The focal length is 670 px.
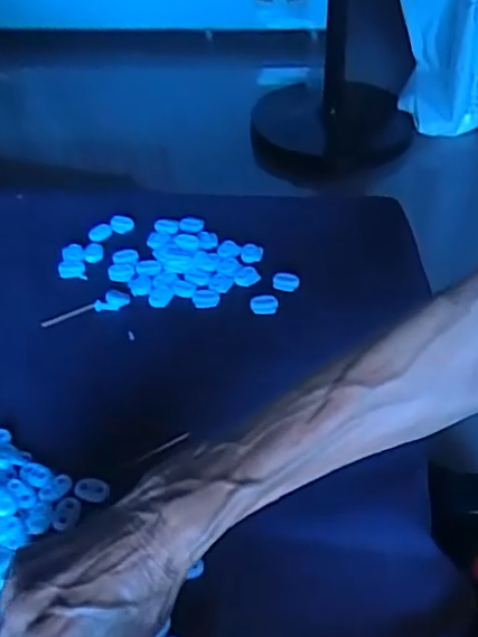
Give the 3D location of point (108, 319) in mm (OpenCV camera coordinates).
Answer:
(-104, 1, 545)

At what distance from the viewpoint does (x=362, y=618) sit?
1.172ft

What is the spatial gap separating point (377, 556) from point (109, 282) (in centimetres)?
32.2

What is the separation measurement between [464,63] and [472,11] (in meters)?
0.118

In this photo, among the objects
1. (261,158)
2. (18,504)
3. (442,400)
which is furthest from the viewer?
(261,158)

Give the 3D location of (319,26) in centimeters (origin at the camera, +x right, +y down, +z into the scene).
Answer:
(25.2, -90.4, 215.5)

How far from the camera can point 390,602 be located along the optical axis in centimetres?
36.3

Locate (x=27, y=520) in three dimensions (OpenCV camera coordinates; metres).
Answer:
(-0.128, 0.122, 0.408)

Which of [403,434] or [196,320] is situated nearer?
[403,434]

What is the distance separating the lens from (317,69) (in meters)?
2.234

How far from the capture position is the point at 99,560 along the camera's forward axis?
30.2 cm

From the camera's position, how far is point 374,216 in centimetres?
65.8

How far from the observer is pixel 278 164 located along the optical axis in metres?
1.596

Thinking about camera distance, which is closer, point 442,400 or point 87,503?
point 442,400

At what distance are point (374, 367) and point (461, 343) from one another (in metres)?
0.044

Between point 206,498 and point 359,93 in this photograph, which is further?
point 359,93

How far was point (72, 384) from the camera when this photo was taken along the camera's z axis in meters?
0.497

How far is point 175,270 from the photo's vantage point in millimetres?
582

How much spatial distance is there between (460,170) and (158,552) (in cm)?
165.1

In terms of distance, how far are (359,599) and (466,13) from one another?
1.461 metres

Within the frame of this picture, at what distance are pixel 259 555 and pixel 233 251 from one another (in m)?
0.292

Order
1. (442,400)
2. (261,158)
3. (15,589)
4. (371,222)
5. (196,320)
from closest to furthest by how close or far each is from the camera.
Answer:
(15,589) < (442,400) < (196,320) < (371,222) < (261,158)

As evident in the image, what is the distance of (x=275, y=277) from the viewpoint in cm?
57.0
